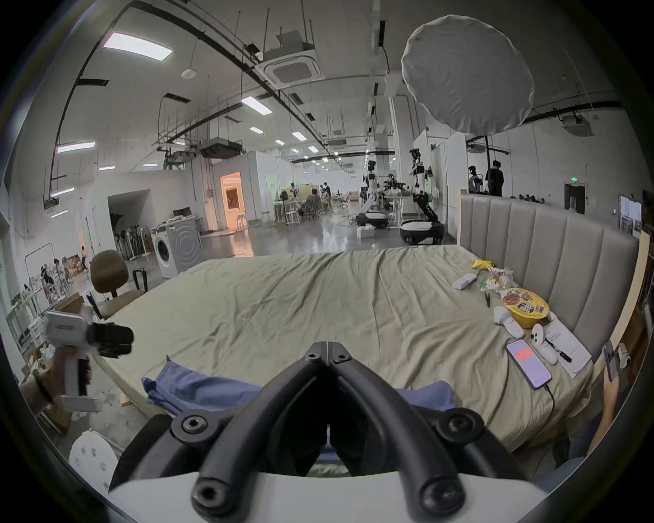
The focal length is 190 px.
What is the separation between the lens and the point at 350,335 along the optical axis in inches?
19.76

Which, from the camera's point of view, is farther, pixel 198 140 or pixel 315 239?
pixel 198 140

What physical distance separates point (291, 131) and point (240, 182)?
118.88 inches

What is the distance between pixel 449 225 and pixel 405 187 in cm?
122.0

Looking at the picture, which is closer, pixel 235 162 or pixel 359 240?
pixel 359 240

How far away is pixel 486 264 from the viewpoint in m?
0.724

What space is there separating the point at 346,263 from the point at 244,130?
8.464 metres

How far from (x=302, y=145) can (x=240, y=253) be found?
5936 mm

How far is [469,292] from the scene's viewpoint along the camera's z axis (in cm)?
59.8

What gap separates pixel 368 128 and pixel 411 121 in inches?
101.52

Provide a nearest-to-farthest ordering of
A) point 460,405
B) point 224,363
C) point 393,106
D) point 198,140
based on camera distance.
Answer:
point 460,405 → point 224,363 → point 393,106 → point 198,140

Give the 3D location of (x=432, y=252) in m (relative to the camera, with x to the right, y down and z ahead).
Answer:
(0.621, -0.052, 1.038)

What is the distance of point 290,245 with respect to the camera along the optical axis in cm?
377.5

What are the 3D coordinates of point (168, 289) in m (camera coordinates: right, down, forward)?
(-0.957, 0.168, 0.902)

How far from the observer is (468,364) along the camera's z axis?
0.329 m

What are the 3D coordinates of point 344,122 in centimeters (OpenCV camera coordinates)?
(74.9, -602.2, 695.0)

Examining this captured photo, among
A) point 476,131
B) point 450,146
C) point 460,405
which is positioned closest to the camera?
point 460,405

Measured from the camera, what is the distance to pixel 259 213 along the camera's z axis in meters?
7.160

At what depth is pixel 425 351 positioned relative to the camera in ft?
1.320

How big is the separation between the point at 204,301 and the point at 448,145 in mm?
3804

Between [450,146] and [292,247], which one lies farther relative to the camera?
[292,247]

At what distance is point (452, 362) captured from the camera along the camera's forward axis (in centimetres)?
34.9

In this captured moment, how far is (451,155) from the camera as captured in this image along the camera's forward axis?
243.3 cm
